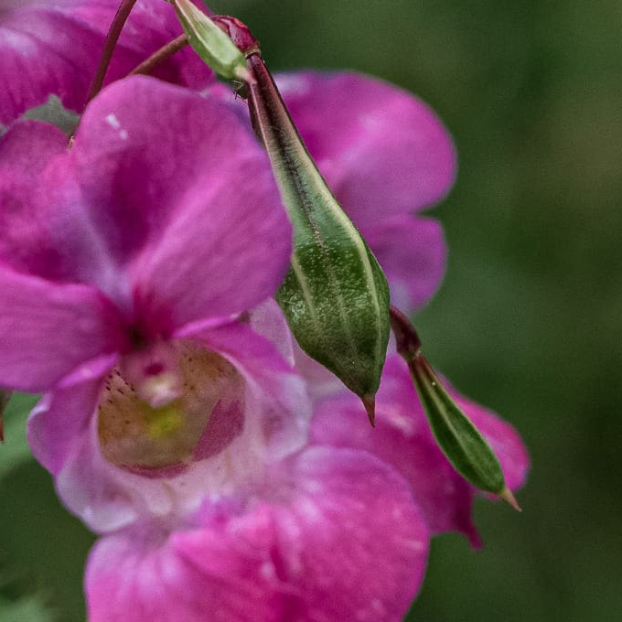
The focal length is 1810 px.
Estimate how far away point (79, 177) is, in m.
0.11
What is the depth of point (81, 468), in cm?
12.6
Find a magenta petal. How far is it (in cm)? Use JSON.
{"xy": [12, 273], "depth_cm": 11.0}
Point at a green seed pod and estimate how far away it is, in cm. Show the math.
Position in the image: (321, 253)
Edges: (246, 37), (370, 418)
Size in the image = √((370 - 246)² + (418 - 37)²) = 401 px
Real size ≈ 2.5 cm
Depth = focal length × real size / size in the image = 1810 × 2.5 / 401 = 11.3 cm
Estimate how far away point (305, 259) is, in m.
0.11
